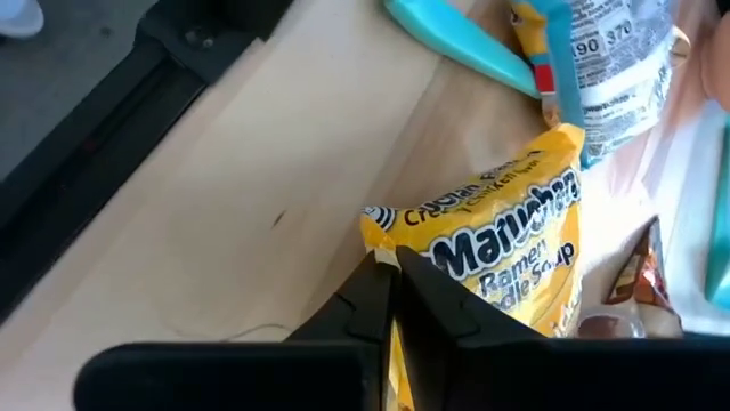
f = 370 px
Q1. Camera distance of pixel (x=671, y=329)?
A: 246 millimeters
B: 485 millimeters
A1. A

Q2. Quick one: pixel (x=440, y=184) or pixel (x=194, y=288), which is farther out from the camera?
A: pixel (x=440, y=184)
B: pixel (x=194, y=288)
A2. A

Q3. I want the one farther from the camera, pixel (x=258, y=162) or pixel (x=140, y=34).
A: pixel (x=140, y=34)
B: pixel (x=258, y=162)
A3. B

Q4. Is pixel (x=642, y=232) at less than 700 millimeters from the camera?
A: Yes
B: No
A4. A

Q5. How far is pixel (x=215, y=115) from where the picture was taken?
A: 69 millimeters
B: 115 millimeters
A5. B

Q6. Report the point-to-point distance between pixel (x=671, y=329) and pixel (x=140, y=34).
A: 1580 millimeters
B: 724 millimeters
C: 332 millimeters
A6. C

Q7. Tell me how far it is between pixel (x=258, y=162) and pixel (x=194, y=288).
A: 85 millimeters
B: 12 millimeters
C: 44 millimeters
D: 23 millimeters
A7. C

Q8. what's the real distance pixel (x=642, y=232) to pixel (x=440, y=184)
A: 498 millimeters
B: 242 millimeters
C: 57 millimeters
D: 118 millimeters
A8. B

